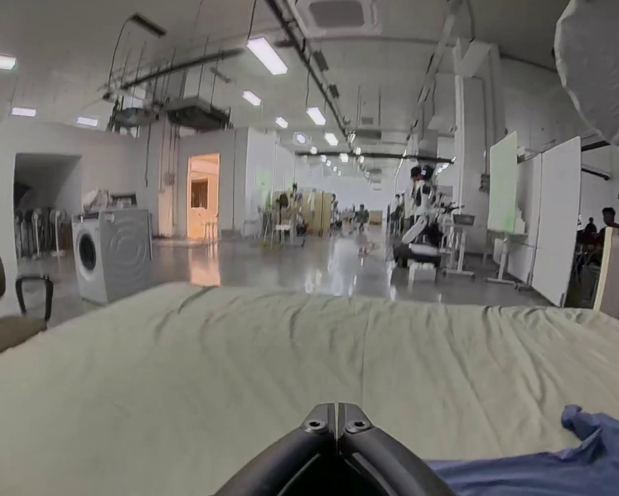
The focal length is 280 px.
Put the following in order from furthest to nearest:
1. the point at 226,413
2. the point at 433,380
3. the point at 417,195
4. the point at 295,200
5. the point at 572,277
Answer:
the point at 295,200, the point at 417,195, the point at 572,277, the point at 433,380, the point at 226,413

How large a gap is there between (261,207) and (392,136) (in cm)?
399.5

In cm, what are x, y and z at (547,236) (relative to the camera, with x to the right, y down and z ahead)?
(267.0, -21.8, 246.1)

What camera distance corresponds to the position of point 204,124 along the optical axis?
6431mm

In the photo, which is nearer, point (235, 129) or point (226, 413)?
point (226, 413)

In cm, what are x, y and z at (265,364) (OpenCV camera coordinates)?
(-9.3, 23.6, 54.5)

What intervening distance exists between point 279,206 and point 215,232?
6.457 ft

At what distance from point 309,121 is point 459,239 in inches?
209.84

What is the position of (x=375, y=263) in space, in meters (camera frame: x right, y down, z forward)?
(1.032, 0.241, 4.342)

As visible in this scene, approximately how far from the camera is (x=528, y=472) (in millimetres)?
208

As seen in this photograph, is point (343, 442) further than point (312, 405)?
No

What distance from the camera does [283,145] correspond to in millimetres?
7774

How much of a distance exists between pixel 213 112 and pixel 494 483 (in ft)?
24.670

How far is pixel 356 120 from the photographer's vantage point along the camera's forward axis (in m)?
7.558

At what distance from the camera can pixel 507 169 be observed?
3.339 metres

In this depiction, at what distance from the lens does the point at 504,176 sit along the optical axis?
11.287 feet

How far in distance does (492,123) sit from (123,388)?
22.092 ft

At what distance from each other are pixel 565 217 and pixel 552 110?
212.68 inches

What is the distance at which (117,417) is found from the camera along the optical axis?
1.099 feet

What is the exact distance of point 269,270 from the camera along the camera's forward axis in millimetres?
3869

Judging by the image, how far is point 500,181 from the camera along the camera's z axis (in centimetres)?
355.6

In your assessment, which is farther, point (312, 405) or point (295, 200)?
point (295, 200)

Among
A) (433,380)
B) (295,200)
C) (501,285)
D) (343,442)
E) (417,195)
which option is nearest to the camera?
(343,442)
